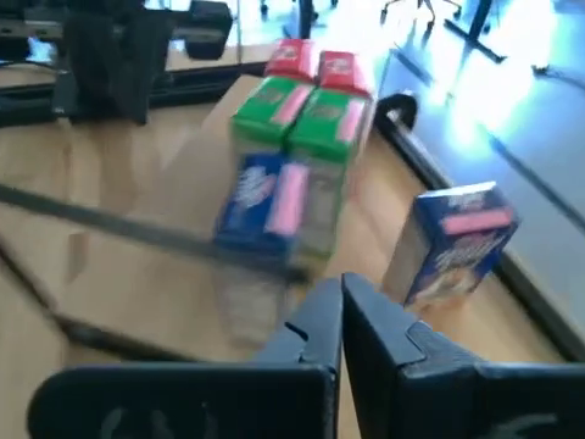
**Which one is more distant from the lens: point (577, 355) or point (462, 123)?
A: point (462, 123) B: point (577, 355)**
A

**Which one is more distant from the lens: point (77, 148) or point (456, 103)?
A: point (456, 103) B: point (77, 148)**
A

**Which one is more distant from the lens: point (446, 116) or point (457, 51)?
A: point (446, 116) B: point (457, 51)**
B

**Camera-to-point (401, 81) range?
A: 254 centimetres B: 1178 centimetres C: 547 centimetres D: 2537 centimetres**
A

